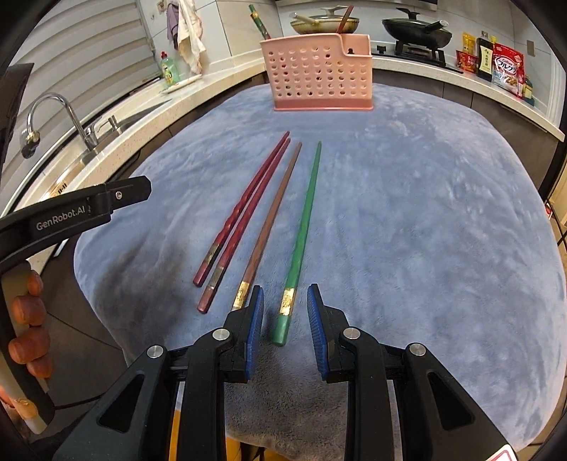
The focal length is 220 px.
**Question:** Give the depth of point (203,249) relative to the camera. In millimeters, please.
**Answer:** Estimated at 190 mm.

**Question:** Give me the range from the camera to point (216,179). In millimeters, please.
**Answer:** Point (216,179) sits about 252 mm away.

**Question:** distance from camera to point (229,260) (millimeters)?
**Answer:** Approximately 177 mm.

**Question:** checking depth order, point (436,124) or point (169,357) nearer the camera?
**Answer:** Point (169,357) is the nearer one.

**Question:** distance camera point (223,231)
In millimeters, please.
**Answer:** Its depth is about 194 mm.

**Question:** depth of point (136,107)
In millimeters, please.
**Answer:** Point (136,107) sits about 737 mm away.

